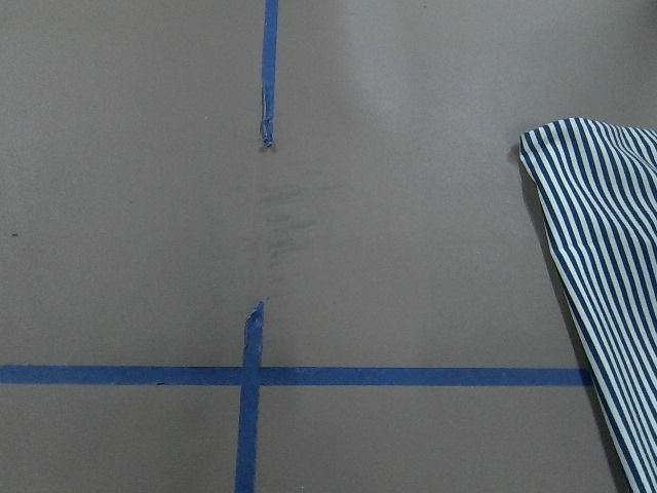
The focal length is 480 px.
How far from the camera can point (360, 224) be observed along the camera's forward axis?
0.302 meters

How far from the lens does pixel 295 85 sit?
339 millimetres

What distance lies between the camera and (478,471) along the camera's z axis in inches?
9.92

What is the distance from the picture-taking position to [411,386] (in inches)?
10.50

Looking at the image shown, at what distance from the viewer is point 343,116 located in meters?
0.332

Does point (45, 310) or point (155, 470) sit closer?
point (155, 470)

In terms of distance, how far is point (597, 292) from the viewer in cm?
29.3

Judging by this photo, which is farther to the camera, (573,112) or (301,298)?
(573,112)

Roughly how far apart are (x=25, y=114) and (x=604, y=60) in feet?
1.392

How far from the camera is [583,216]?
312 mm

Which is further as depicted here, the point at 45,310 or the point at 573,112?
the point at 573,112

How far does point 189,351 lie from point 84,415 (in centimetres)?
6.1

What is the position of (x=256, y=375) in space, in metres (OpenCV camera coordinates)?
(-0.040, 0.069, 0.263)

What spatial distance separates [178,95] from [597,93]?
30.8 cm

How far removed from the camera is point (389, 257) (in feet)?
0.968

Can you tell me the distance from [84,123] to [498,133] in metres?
0.282

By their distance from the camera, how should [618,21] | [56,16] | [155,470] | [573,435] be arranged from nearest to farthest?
[155,470], [573,435], [56,16], [618,21]

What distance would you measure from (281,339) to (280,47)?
0.215m

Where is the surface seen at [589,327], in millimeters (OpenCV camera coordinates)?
(155, 46, 283)

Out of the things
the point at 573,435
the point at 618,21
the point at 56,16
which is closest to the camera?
the point at 573,435

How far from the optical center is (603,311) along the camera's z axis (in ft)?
0.945

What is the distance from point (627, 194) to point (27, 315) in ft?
1.255

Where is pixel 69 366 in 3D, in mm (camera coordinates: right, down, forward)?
(-140, 63, 258)
